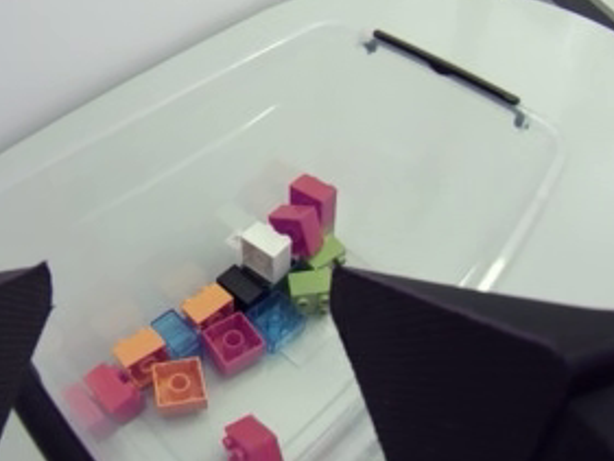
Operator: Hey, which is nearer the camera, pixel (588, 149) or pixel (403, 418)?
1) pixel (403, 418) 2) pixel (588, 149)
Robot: 1
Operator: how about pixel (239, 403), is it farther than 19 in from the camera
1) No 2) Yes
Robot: 1
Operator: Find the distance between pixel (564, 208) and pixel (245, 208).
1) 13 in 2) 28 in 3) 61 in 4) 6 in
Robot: 1
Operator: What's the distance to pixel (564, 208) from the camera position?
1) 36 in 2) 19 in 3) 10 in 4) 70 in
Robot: 2
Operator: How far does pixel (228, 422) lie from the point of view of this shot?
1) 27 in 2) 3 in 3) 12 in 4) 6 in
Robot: 3
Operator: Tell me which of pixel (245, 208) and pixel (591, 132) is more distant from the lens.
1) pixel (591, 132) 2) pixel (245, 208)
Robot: 1
